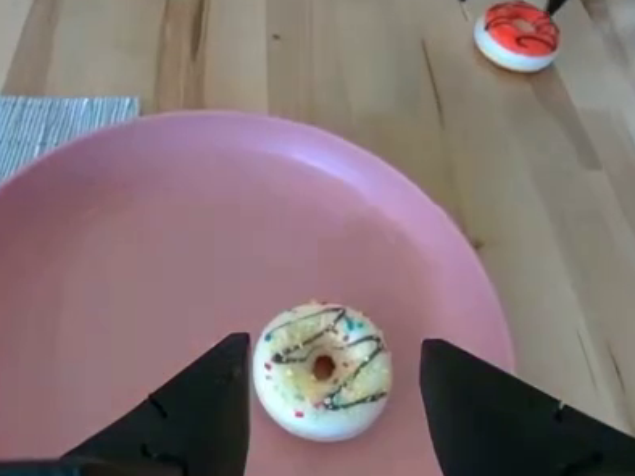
**What's the hand-relative offset to the red donut @ (518, 36)? Reply in plain English.**
I'd say 11.8 cm right, 8.0 cm up and 23.4 cm forward.

**How far must the jaws travel forward to reach the level of the pink plate @ (66, 279)? Reply in plain English.**
Estimated 8.7 cm.

**Can you tell me the distance from the gripper's fingers to the small cream donut @ (324, 370)? Reply in plain English.**
Something like 6.8 cm.

**sideways move needed to align with the pink plate @ (66, 279)? Reply in plain English.**
9.8 cm left.

